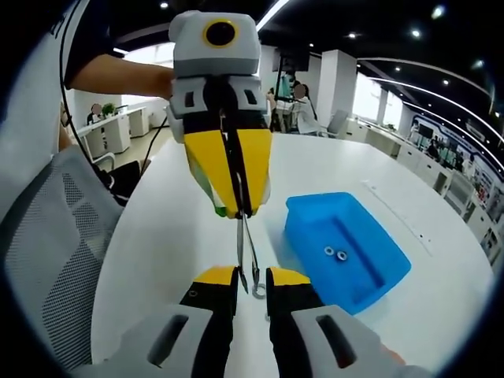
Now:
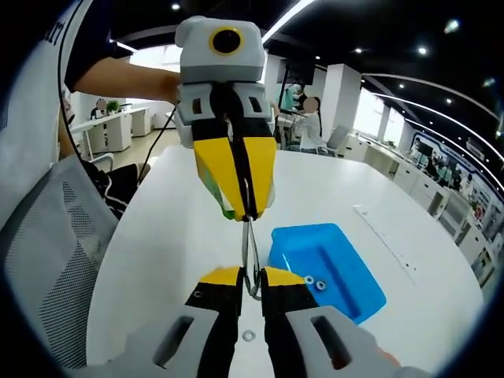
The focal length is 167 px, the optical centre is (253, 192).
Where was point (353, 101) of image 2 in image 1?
[350, 86]
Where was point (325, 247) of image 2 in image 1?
[341, 218]
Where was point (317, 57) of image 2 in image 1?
[311, 45]
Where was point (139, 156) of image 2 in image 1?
[140, 155]
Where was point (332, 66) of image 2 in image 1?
[327, 53]
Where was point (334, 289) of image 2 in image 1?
[355, 259]
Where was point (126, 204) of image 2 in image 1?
[127, 198]
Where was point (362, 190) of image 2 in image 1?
[368, 168]
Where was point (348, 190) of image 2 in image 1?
[354, 167]
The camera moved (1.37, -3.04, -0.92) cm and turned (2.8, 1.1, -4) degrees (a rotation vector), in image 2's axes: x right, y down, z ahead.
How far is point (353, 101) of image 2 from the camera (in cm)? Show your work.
Match in image 1: (350, 86)
Lens distortion: too large to triangulate
Depth by eye ≈ 322.5 cm
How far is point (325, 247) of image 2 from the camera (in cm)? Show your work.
Match in image 1: (341, 218)
Lens distortion: too large to triangulate
Depth by eye ≈ 26.4 cm
